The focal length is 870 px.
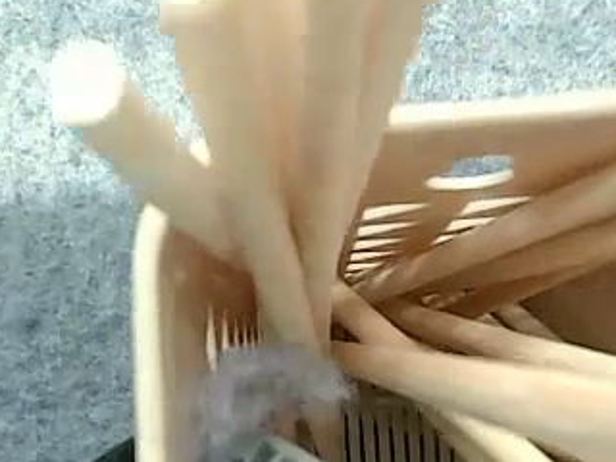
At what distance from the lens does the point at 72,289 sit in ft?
0.819

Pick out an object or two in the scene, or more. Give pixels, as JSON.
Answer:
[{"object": "bundled chopsticks", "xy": [285, 102]}]

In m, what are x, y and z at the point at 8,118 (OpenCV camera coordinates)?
(-0.086, -0.033, 0.249)

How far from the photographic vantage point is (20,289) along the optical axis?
0.250m

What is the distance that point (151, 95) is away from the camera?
0.249 m

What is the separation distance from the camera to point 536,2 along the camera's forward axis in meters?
0.248

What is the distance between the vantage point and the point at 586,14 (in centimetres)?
24.7

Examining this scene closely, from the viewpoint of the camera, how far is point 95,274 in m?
0.249

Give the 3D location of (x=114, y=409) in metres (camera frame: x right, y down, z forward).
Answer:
(-0.057, 0.053, 0.250)

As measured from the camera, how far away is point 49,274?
0.250 m

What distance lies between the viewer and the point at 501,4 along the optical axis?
0.248 metres
